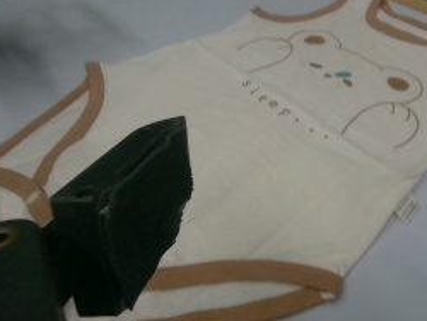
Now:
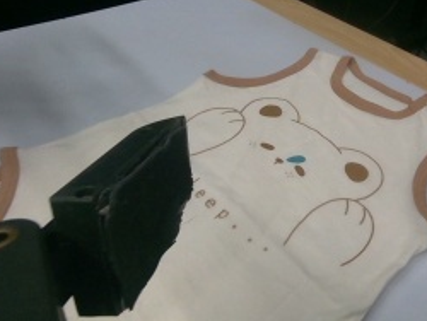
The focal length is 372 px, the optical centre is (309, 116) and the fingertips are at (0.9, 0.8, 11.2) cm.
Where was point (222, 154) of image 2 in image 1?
[277, 71]
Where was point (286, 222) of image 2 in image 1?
[341, 118]
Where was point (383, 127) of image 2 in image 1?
[418, 51]
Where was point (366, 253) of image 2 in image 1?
[414, 139]
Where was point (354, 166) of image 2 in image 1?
[395, 80]
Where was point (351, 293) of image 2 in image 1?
[406, 165]
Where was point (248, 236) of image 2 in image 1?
[310, 127]
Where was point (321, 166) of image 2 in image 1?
[366, 79]
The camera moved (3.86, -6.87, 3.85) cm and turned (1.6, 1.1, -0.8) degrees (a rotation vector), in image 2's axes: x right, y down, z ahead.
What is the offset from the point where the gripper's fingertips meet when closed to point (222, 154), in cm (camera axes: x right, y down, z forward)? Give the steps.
Match in image 1: (277, 71)
Lens distortion: small
Corrected for the turn = (277, 71) rotated by (-1.6, -1.1, 0.8) degrees = (270, 81)
Shift in y = 81 − 154 = -73 px
Pixels from centre = 81 − 116 = -35 px
Depth = (focal length × move down − pixels from centre × move ahead) / shift = (372 × (-6.87) − (-35) × 3.85) / (-73) = (-2555.64 − (-134.75)) / (-73) = -2420.89 / (-73) = 33.2 cm
Right of the camera = (x − centre x) × depth / focal length = (222 − 309) × 33.2 / 372 = -7.8 cm
Down from the camera = (y − centre y) × depth / focal length = (154 − 116) × 33.2 / 372 = 3.4 cm
From the fingertips = (right, down, depth) − fingertips = (-7.8, 3.4, 33.2) − (0.9, 0.8, 11.2) = (-8.7, 2.6, 22.0) cm
Between the fingers? no
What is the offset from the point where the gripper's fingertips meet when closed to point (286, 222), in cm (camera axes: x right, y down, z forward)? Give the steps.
Match in image 1: (341, 118)
Lens distortion: small
Corrected for the turn = (341, 118) rotated by (-1.6, -1.1, 0.8) degrees = (334, 129)
Shift in y = 129 − 222 = -93 px
Pixels from centre = 129 − 116 = 13 px
Depth = (focal length × move down − pixels from centre × move ahead) / shift = (372 × (-6.87) − 13 × 3.85) / (-93) = (-2555.64 − 50.05) / (-93) = -2605.69 / (-93) = 28.0 cm
Right of the camera = (x − centre x) × depth / focal length = (286 − 309) × 28.0 / 372 = -1.7 cm
Down from the camera = (y − centre y) × depth / focal length = (222 − 116) × 28.0 / 372 = 8.0 cm
From the fingertips = (right, down, depth) − fingertips = (-1.7, 8.0, 28.0) − (0.9, 0.8, 11.2) = (-2.6, 7.2, 16.8) cm
Between the fingers? no
